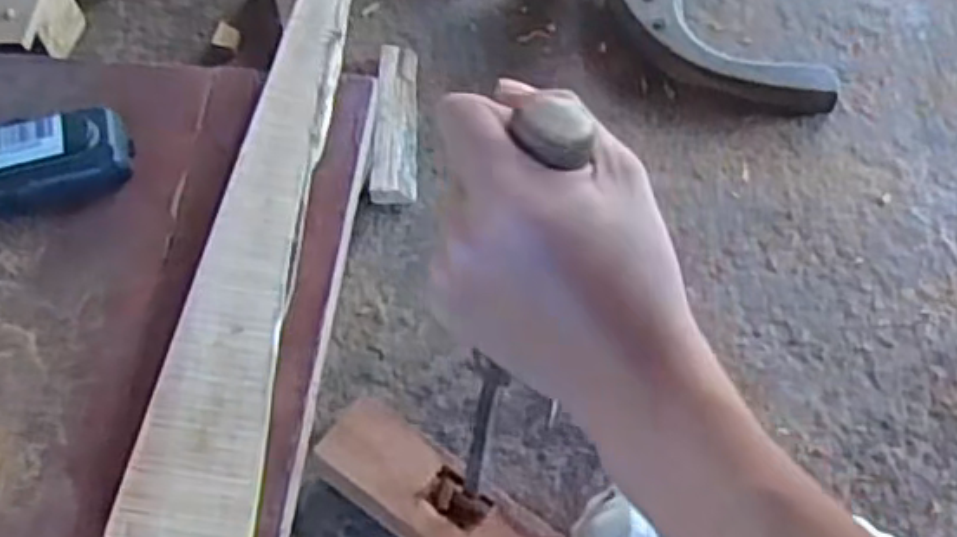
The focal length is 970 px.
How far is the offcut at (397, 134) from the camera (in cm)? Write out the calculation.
Edge pixels: (394, 44), (393, 205)
Physical size ≈ 10.9 cm
Apparent size = √((394 - 393)² + (205 - 44)²) = 161 px
Distance from the camera = focal length × physical size / apparent size = 970 × 10.9 / 161 = 65.7 cm
